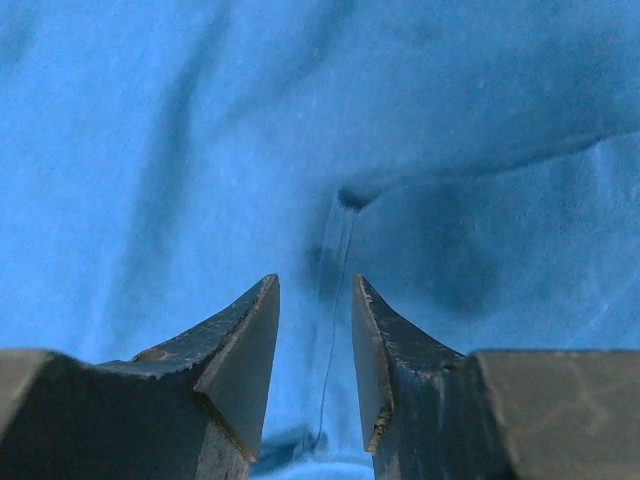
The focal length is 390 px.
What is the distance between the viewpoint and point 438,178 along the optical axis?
0.515ft

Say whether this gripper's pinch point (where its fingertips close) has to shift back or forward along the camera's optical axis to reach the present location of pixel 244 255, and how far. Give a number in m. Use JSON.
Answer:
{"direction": "forward", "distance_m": 0.024}

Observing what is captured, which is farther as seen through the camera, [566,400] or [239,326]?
[239,326]

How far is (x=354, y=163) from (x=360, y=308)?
6.8cm

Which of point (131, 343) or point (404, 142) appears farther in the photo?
point (131, 343)

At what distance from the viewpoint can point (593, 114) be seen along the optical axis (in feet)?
0.480

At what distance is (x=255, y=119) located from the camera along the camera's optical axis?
6.16 inches

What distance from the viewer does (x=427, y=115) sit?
152 millimetres

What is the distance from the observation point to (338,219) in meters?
0.165

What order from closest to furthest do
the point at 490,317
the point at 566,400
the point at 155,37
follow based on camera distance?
the point at 566,400, the point at 155,37, the point at 490,317

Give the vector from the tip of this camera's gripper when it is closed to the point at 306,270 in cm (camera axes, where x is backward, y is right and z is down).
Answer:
(-2.4, -0.4, -0.4)

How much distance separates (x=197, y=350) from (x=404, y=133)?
4.48 inches

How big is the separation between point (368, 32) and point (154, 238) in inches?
4.80

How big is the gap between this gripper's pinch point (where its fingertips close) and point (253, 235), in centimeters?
3.9

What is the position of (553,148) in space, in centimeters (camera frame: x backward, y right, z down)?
(-15.0, 8.7, -3.4)

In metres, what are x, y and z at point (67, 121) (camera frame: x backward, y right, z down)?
(-0.159, -0.106, -0.048)

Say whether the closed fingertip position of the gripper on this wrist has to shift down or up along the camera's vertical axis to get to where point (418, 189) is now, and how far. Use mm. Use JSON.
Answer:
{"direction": "up", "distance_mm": 38}

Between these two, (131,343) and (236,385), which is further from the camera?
(131,343)

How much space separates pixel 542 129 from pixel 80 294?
8.29 inches

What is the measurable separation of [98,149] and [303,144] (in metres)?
0.085

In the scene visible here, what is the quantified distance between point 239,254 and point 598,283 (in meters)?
0.157

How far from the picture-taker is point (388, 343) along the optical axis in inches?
3.30

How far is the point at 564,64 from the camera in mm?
143

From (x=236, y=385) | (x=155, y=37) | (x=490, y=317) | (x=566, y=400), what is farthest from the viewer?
(x=490, y=317)

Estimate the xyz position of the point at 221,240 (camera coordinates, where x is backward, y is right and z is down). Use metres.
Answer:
(-0.172, -0.047, 0.001)

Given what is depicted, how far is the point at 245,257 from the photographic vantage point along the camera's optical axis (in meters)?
0.173

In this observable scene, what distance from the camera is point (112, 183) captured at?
6.53 inches
